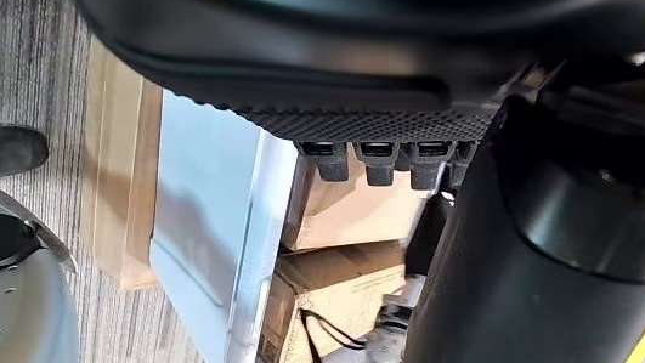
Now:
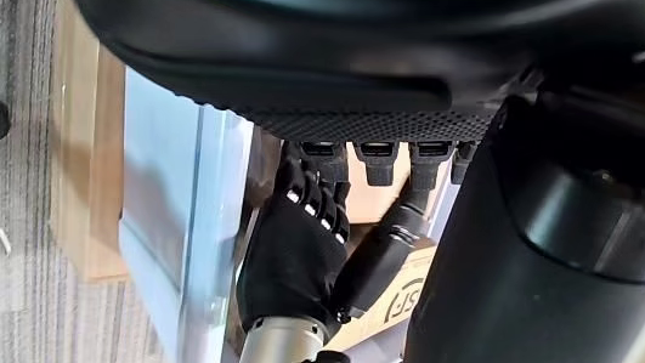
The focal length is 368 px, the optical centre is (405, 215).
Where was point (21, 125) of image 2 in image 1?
[56, 152]
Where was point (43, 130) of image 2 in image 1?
[75, 156]
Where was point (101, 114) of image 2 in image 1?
[138, 152]
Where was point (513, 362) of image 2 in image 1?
on the gripper
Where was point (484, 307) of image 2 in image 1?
on the gripper
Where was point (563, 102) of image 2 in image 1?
on the gripper
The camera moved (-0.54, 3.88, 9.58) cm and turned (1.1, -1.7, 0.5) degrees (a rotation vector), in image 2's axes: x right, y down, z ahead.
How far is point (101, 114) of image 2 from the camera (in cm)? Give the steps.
Same point in image 1: (138, 152)
Lens distortion: small
Without the rotation = (138, 152) rotated by (-1.1, 1.7, -0.5) degrees = (155, 163)
Parallax in x = 155 − 101 = 54 px
Pixels from centre = 155 − 405 = -250 px
Depth = (focal length × move right − pixels from centre × move ahead) ÷ parallax = (368 × (-0.54) − (-250) × 9.58) ÷ 54 = (-198.72 − (-2395)) ÷ 54 = 2196.28 ÷ 54 = 40.7 cm
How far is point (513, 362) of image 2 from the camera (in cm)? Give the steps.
Same point in image 1: it moves with the camera, so can't triangulate
Depth by eye ≈ 6.6 cm
